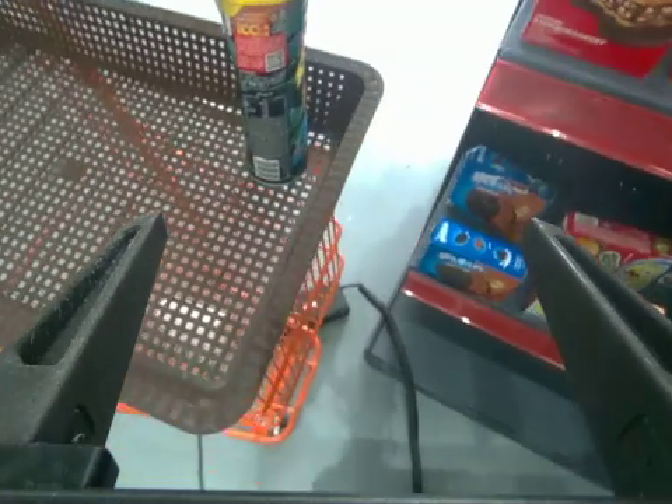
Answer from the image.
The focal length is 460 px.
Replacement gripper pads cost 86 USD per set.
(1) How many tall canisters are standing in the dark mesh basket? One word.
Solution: One
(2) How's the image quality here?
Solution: Bright but a bit soft and grainy
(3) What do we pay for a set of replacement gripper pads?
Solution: A set of replacement gripper pads costs 86 USD.
(4) Estimate how far from the lens the can at x=266, y=88 is. I need it in mm. Leave out the unit.
Solution: 330
(5) What's the range from the camera to the point at x=18, y=130? I need it in mm. Leave out the unit.
Solution: 453
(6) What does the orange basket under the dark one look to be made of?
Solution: It looks like coated metal wire.
(7) Estimate how far the point at x=79, y=70 lies from the can at x=266, y=88 in the physical scene. I need it in mm. Leave out the unit.
Solution: 303
